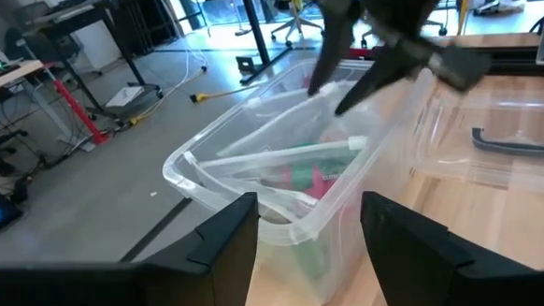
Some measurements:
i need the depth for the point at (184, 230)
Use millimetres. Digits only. 1609
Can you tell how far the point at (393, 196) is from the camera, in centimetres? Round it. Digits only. 38
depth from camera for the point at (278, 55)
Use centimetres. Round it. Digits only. 347
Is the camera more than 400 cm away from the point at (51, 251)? No
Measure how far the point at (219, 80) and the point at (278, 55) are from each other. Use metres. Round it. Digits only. 0.74
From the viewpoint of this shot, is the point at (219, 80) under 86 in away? No
